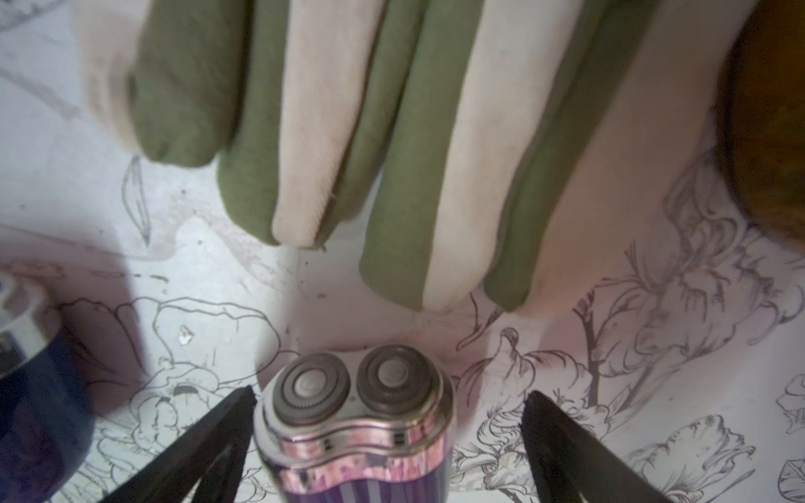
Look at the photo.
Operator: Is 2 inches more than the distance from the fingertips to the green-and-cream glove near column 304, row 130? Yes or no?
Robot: no
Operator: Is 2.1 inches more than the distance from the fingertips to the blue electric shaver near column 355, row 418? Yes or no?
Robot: yes
